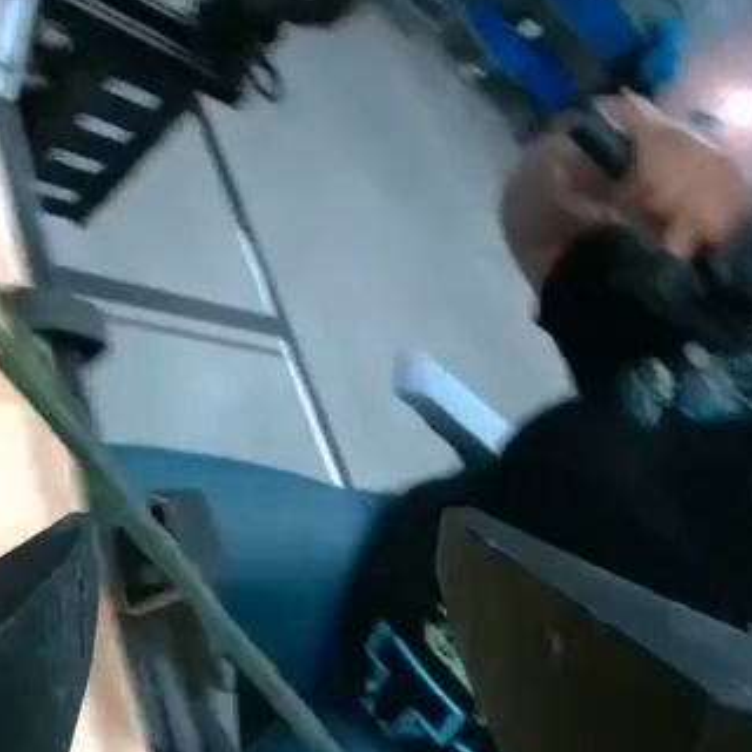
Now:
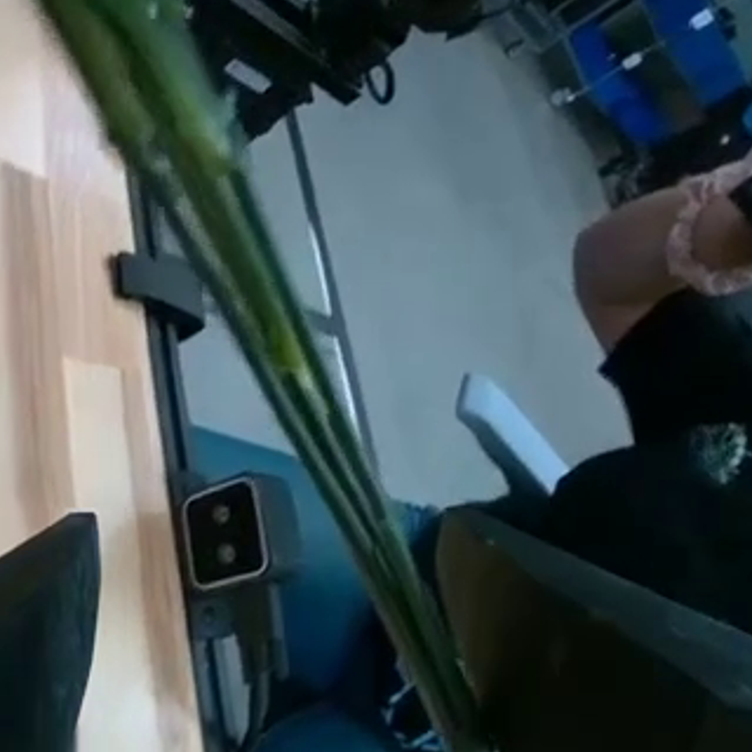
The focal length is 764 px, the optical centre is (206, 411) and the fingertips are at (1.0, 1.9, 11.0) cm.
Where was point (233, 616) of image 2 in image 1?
[172, 637]
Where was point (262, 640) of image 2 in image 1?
[199, 657]
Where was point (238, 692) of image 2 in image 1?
[186, 712]
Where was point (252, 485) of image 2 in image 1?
[165, 503]
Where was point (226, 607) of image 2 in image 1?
[165, 628]
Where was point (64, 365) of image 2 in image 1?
out of view
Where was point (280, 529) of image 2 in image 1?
[202, 542]
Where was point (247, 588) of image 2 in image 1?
[179, 608]
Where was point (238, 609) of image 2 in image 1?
[175, 630]
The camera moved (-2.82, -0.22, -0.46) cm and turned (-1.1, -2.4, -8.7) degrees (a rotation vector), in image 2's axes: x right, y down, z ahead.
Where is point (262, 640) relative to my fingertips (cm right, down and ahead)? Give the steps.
Match in image 1: (199, 657)
Lens distortion: small
With the camera's turn undone = (199, 657) rotated by (1.1, 2.4, 8.7) degrees = (195, 639)
Disparity in x = 195 − 262 = -67 px
Pixels from centre = 195 − 206 = -11 px
Depth = (focal length × move right − pixels from centre × move ahead) ÷ disparity = (764 × (-2.82) − (-11) × (-0.46)) ÷ (-67) = (-2154.48 − 5.06) ÷ (-67) = -2159.54 ÷ (-67) = 32.2 cm
Right of the camera = (x − centre x) × depth ÷ focal length = (262 − 206) × 32.2 ÷ 764 = 2.4 cm
Down from the camera = (y − centre y) × depth ÷ focal length = (640 − 411) × 32.2 ÷ 764 = 9.7 cm
From the fingertips = (right, down, depth) − fingertips = (2.4, 9.7, 32.2) − (1.0, 1.9, 11.0) = (1.4, 7.8, 21.2) cm
Would closing now pinch that exact spot? no
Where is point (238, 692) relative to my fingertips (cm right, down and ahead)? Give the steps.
Match in image 1: (186, 712)
Lens distortion: small
With the camera's turn undone = (186, 712) rotated by (1.1, 2.4, 8.7) degrees = (174, 691)
Disparity in x = 174 − 238 = -64 px
Pixels from centre = 174 − 206 = -32 px
Depth = (focal length × move right − pixels from centre × move ahead) ÷ disparity = (764 × (-2.82) − (-32) × (-0.46)) ÷ (-64) = (-2154.48 − 14.72) ÷ (-64) = -2169.2 ÷ (-64) = 33.9 cm
Right of the camera = (x − centre x) × depth ÷ focal length = (238 − 206) × 33.9 ÷ 764 = 1.4 cm
Down from the camera = (y − centre y) × depth ÷ focal length = (692 − 411) × 33.9 ÷ 764 = 12.5 cm
From the fingertips = (right, down, depth) − fingertips = (1.4, 12.5, 33.9) − (1.0, 1.9, 11.0) = (0.4, 10.6, 22.9) cm
Would closing now pinch that exact spot? no
